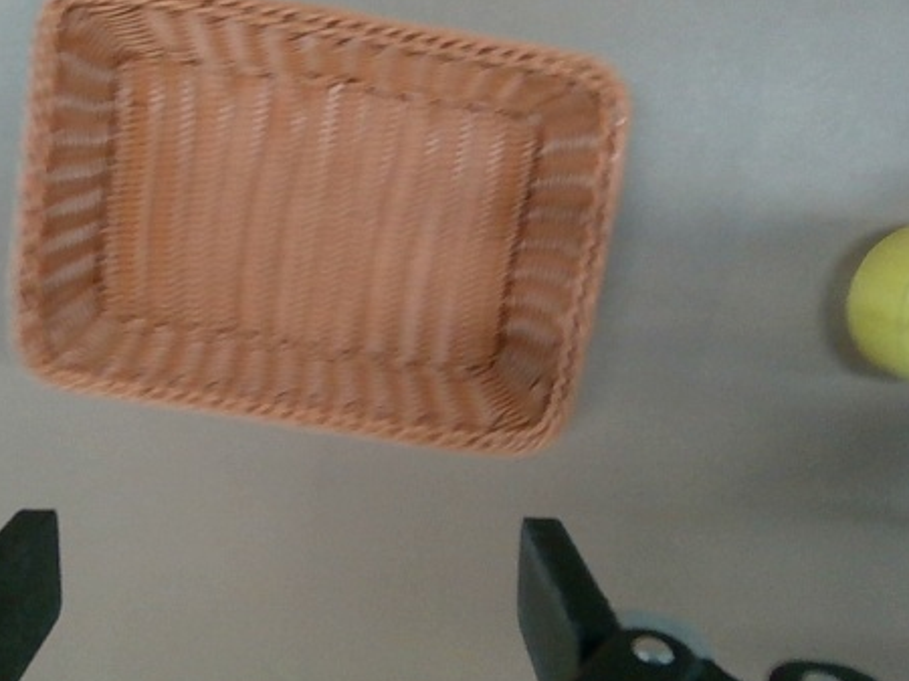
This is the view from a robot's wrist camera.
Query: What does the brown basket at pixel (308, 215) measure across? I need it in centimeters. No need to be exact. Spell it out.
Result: Thirty-four centimetres.
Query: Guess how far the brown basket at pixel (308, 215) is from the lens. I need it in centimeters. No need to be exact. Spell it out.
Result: Fifty-two centimetres.
